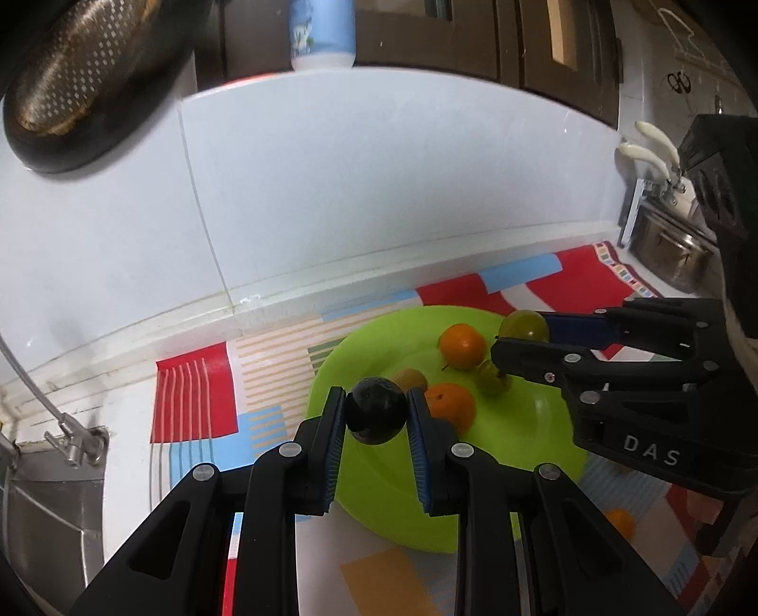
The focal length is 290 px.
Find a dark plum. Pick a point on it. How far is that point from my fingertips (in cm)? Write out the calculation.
Where the fingertips would meet: pixel (375, 397), depth ≈ 13.1 cm
Dark plum: pixel (376, 415), depth ≈ 10.4 cm
Ahead = object depth - fingertip depth = 10.4 - 13.1 = -2.7 cm
Right of the fingertips ≈ 0.0 cm
Down from the fingertips ≈ 0.0 cm
Distance = sqrt(ahead^2 + right^2 + down^2) = sqrt((-2.7)^2 + 0.0^2 + 0.0^2) = 2.7 cm
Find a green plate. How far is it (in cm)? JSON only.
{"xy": [521, 450], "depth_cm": 17.7}
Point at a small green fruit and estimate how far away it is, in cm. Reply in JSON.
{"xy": [492, 379], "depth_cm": 20.7}
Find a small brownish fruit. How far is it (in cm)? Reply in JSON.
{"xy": [411, 377], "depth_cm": 21.0}
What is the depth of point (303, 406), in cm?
22.4
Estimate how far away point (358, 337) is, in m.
0.254
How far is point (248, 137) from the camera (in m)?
0.180
